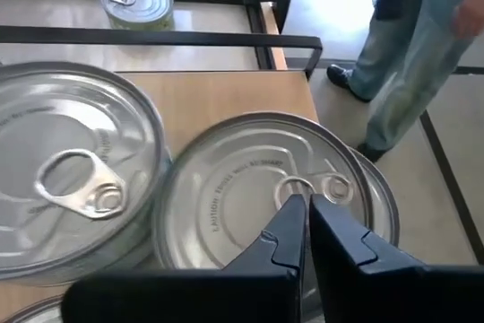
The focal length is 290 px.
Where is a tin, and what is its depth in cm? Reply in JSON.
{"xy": [135, 14], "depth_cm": 36.4}
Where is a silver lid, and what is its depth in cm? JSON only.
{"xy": [266, 156], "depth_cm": 12.4}
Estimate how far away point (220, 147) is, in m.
0.123
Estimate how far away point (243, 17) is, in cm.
41.6
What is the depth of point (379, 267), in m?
0.058
